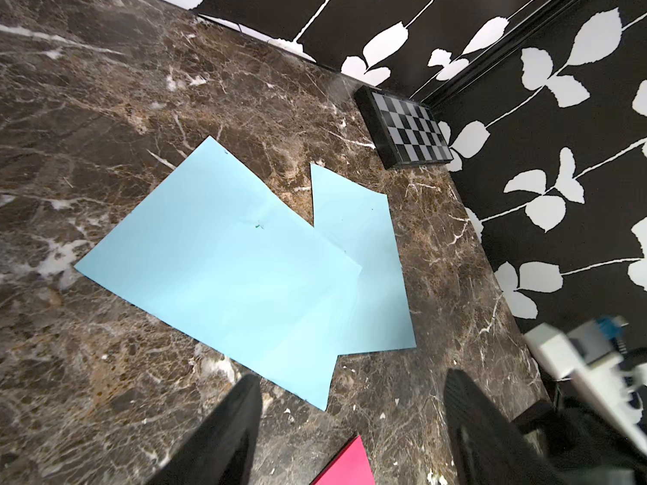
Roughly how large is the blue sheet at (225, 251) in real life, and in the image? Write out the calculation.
Real size ≈ 21.4 cm
Opposite edges: (141, 202), (348, 324)
Size in pixels = √((348 − 141)² + (324 − 202)²) = 240 px
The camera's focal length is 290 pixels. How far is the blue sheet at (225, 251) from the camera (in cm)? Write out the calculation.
Distance = focal length × real size ÷ size in pixels = 290 × 21.4 ÷ 240 = 25.9 cm
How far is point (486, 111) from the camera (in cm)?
74.2
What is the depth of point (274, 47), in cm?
40.8
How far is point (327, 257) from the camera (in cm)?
32.5
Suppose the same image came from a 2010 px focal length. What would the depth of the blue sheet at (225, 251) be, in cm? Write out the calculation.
Distance = focal length × real size ÷ size in pixels = 2010 × 21.4 ÷ 240 = 179.2 cm
